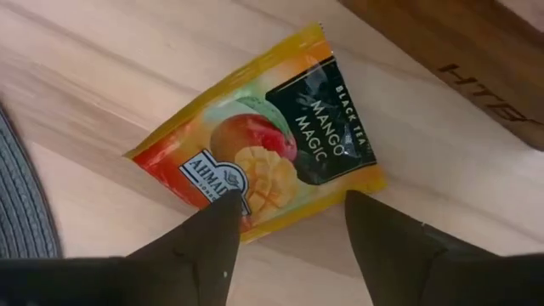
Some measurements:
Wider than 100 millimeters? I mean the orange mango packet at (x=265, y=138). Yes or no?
No
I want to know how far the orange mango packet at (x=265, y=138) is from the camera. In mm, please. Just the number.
91
